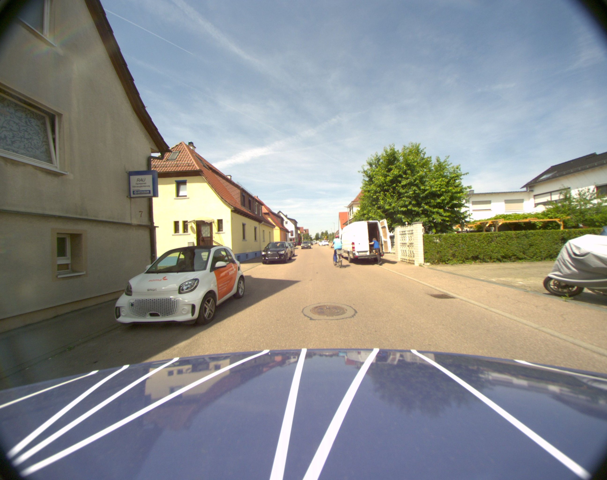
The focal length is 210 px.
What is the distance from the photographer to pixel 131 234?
6387mm

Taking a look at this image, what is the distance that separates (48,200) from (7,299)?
2019 mm

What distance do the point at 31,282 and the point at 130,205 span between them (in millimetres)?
3032

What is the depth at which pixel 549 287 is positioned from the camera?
198 inches

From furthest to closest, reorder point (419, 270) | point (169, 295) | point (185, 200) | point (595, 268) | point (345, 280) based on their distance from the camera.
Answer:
point (185, 200)
point (419, 270)
point (345, 280)
point (595, 268)
point (169, 295)

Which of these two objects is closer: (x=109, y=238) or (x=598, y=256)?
(x=598, y=256)

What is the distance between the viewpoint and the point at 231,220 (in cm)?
1450

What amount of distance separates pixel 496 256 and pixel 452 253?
2.10 metres

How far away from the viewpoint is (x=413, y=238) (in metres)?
11.7

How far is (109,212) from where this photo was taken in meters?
5.79

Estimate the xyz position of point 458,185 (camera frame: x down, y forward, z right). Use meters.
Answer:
(-3.88, 14.60, 10.55)

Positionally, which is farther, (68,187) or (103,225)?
(103,225)

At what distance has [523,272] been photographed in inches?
334

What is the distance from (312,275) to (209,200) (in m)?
9.21

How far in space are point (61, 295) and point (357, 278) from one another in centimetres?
864

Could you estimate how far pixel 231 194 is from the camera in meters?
18.5

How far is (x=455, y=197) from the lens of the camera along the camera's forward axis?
13619mm

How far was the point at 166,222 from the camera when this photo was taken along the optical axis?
1466 centimetres

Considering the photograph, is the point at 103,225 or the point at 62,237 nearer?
the point at 62,237

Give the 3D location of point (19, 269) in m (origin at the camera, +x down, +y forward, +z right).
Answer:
(0.50, 3.95, -5.29)

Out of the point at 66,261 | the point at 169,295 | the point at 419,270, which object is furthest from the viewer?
the point at 419,270

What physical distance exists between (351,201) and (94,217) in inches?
1211

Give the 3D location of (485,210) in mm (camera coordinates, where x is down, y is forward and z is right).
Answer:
(-4144, 27713, 23485)
